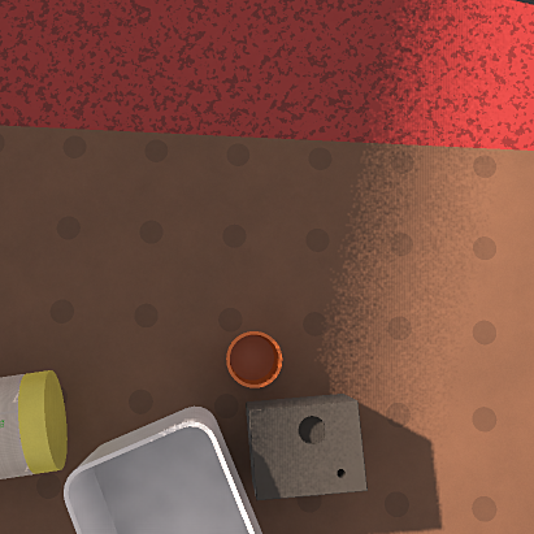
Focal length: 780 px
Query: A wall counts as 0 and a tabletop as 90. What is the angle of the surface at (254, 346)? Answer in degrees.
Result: Around 90°
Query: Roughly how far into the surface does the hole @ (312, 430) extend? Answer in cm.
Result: Around 0.8 cm
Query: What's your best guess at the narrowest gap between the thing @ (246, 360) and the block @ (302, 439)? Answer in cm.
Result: Around 1.1 cm
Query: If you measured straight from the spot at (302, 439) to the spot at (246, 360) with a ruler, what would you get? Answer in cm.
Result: Around 7.3 cm
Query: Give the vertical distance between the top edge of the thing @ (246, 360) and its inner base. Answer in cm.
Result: Around 3.3 cm
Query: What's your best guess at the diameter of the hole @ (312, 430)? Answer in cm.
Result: Around 1.6 cm
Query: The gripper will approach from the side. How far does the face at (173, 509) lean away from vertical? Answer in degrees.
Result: Around 90°
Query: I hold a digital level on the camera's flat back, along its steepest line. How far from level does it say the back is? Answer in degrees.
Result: Around 6°
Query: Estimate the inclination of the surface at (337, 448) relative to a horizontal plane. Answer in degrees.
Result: Around 0°
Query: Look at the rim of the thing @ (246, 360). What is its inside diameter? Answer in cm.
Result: Around 3.0 cm
